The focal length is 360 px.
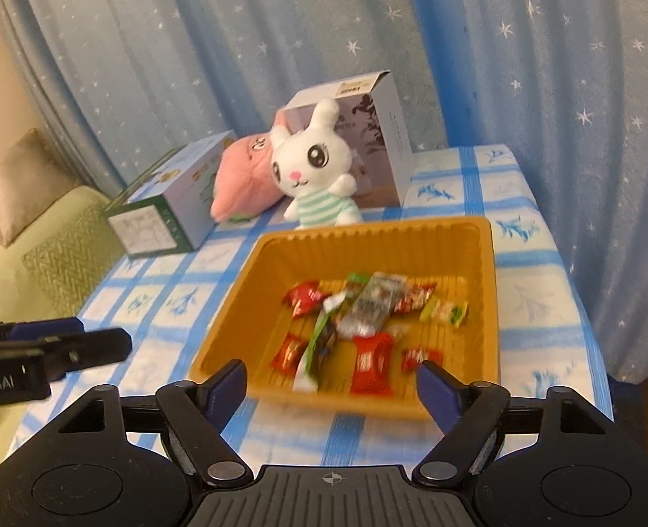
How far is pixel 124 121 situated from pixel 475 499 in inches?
55.87

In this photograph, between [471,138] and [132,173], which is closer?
[471,138]

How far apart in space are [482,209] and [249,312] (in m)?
0.34

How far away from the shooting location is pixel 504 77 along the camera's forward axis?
521 millimetres

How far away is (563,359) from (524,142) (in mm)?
456

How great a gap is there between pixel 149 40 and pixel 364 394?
38.18 inches

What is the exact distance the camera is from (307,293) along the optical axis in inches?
15.78

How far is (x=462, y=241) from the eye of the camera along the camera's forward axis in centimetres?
36.0

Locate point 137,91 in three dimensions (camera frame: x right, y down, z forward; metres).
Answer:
(-0.592, -0.551, 0.951)

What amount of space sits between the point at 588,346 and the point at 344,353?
0.25 meters

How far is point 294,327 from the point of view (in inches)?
16.23

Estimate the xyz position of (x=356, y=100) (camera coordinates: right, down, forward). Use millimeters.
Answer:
(42, -213, 442)

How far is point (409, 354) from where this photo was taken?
0.32 m

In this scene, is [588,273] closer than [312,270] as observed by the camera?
No

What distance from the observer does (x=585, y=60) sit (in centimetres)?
39.9

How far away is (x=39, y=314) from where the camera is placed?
1.12m

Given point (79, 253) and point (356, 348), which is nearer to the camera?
point (356, 348)

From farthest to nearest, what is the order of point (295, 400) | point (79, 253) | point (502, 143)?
point (79, 253)
point (502, 143)
point (295, 400)

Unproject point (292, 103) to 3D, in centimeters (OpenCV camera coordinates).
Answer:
(-4.6, -23.6, 49.7)

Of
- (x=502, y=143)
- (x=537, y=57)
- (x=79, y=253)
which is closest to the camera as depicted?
(x=537, y=57)

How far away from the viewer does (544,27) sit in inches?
15.24

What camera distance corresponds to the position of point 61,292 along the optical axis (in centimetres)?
109.6

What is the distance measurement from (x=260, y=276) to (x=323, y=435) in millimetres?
199
